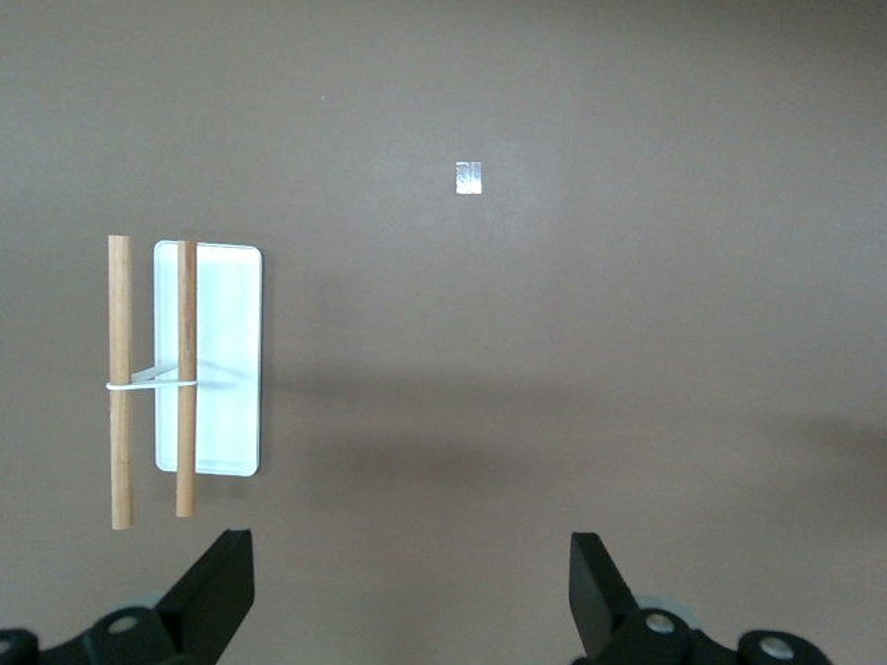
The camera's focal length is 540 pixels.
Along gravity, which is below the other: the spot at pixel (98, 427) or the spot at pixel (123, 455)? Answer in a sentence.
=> The spot at pixel (98, 427) is lower.
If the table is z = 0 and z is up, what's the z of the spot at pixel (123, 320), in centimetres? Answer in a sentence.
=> Its height is 14.1cm.
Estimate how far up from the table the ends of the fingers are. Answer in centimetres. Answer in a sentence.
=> The drop is 39.9cm.
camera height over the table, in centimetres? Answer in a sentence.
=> The camera is at 55.3cm.
